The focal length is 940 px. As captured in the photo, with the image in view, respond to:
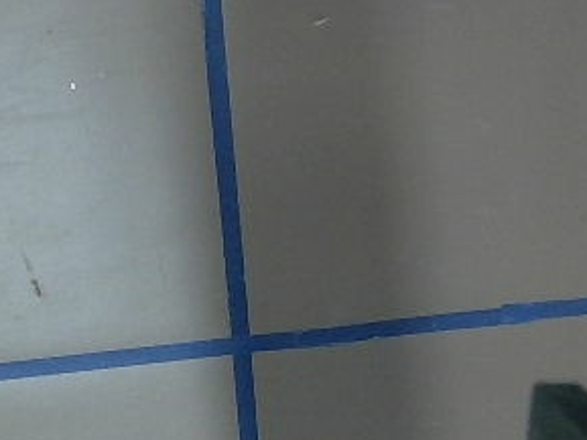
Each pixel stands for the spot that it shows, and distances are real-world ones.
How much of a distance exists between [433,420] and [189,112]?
0.218 meters

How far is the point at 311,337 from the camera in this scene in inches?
20.16

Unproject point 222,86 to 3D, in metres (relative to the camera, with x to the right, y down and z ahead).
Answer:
(-0.035, -0.067, 0.465)

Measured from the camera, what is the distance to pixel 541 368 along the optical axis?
1.753ft

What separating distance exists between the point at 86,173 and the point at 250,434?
172 mm

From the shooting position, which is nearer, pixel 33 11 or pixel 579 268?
pixel 33 11

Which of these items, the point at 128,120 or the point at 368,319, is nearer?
the point at 128,120

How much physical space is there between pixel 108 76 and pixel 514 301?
24.4cm

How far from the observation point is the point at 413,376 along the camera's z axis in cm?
52.6

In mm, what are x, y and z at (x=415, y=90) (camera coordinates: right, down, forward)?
(60, -65, 480)

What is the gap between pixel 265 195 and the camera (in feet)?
1.590

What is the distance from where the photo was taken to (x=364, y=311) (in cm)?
51.1

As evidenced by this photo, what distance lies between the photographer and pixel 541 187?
0.504 metres

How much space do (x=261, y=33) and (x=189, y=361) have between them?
0.178 meters

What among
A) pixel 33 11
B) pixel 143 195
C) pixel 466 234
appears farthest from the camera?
pixel 466 234

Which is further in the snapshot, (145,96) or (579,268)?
(579,268)

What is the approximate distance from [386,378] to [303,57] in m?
0.181

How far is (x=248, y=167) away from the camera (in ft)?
1.571

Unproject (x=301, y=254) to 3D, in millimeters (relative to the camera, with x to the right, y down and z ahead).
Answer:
(4, 18, 497)

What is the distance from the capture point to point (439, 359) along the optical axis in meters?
0.525

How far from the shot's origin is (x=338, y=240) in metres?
0.498

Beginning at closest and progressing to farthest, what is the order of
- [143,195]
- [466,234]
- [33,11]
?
[33,11], [143,195], [466,234]

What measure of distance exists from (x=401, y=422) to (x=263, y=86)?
0.664ft
